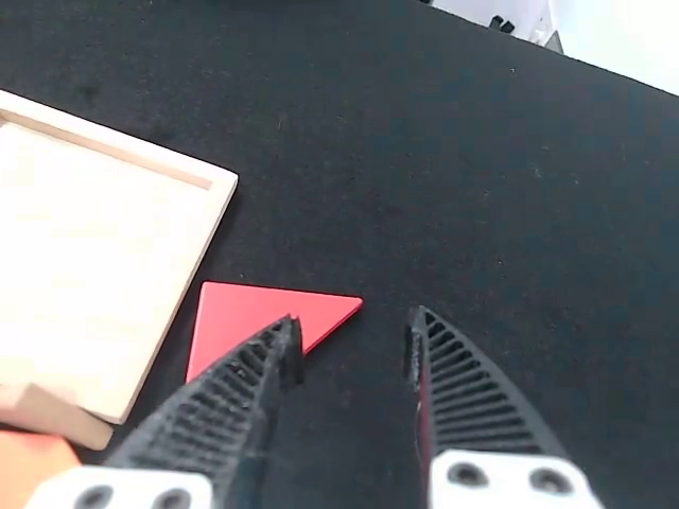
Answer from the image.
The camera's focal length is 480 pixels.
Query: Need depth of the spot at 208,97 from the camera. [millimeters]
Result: 261 mm
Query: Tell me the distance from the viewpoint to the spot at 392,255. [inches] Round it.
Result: 9 in
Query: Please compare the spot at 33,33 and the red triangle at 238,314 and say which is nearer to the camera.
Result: the red triangle at 238,314
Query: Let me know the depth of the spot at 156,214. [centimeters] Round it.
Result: 21 cm
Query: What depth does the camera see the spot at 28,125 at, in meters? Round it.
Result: 0.22 m
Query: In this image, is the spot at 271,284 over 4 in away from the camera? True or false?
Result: true
